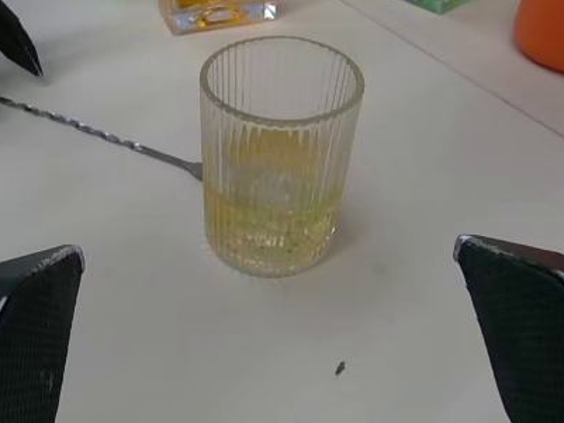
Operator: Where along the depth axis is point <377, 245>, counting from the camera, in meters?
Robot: 0.295 m
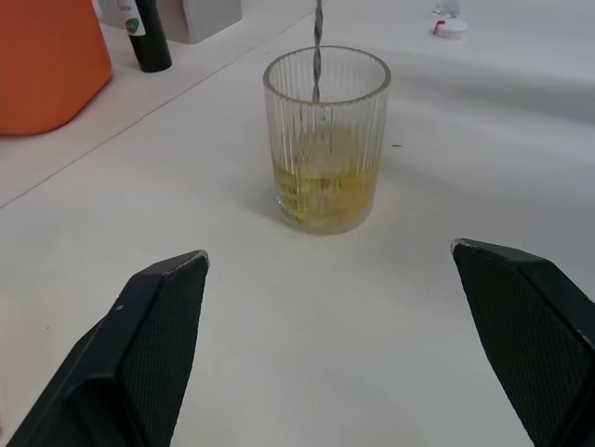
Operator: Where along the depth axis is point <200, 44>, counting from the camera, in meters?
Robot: 0.457 m
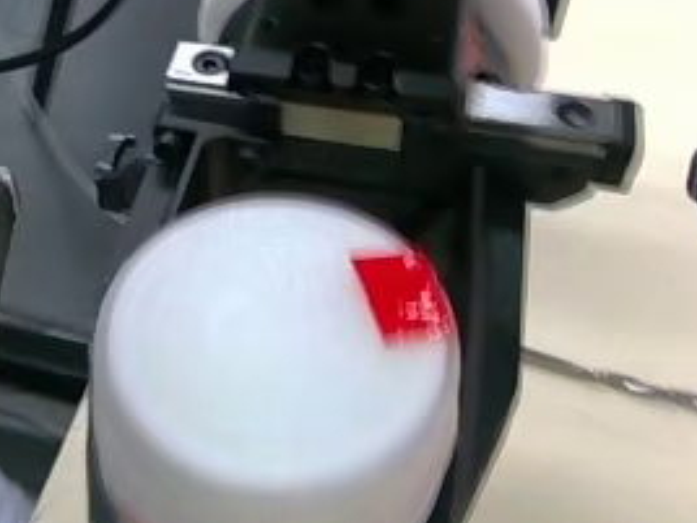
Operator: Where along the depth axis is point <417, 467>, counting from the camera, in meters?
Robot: 0.106 m
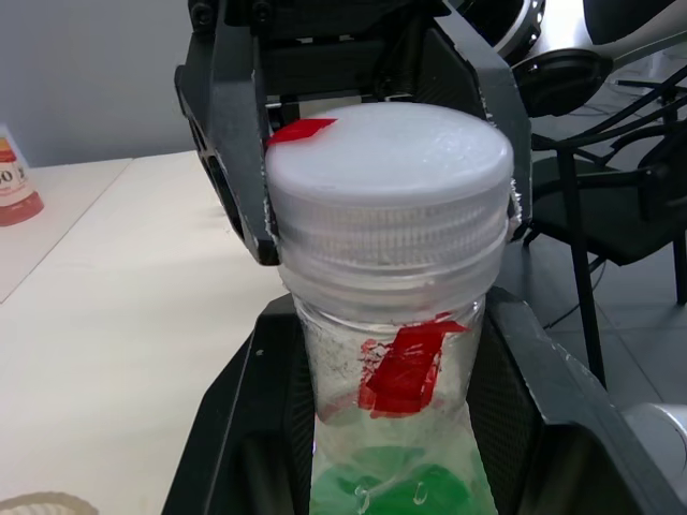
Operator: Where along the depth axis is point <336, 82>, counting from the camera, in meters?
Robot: 0.116 m
